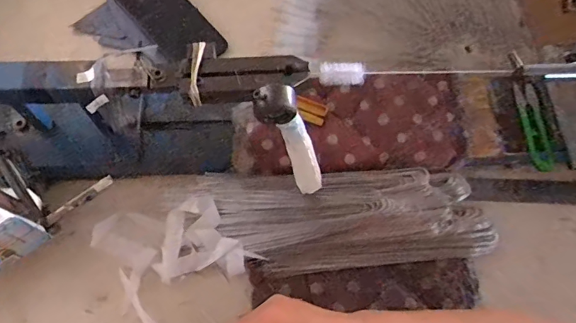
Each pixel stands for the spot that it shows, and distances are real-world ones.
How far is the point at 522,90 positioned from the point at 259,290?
1.258 feet

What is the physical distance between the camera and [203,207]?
48.7 cm

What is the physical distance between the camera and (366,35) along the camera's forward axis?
599 millimetres

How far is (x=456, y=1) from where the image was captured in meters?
0.614

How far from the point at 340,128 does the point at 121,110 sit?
9.72 inches

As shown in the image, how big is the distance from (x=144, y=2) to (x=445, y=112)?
0.408 m

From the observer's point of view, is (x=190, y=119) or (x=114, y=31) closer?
(x=190, y=119)

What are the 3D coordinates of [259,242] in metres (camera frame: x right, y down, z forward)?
(-0.032, 0.088, 0.478)

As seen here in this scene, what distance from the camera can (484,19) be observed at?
60.2 centimetres

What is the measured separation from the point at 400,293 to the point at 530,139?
0.231m

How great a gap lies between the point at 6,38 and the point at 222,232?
1.401ft

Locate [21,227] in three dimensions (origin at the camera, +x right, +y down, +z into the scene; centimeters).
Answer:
(-23.3, 5.7, 37.0)

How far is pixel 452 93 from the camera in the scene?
1.665 ft

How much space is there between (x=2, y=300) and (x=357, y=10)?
0.556 metres

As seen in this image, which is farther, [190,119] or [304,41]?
[304,41]

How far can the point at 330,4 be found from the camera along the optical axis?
590 mm

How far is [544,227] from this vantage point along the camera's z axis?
52.6cm

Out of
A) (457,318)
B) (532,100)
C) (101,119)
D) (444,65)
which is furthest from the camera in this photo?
(444,65)

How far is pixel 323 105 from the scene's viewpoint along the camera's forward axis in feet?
1.616

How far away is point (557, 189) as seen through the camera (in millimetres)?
540

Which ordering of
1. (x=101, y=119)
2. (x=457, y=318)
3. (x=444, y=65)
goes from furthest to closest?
1. (x=444, y=65)
2. (x=101, y=119)
3. (x=457, y=318)

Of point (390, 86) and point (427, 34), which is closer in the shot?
point (390, 86)

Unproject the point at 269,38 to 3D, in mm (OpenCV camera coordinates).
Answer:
(-24, -164, 572)
